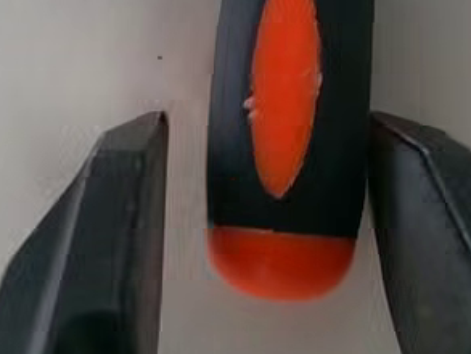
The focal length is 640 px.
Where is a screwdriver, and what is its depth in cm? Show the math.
Location: (290, 84)
Edges: (223, 2), (372, 10)
Span in the image = √((372 - 223)² + (10 - 2)²) = 149 px
Real span ≈ 2.2 cm
Distance = focal length · real span / span in the image = 640 · 2.2 / 149 = 9.4 cm
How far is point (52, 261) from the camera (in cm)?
6.8
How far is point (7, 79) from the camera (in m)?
0.113
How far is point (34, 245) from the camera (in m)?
0.071
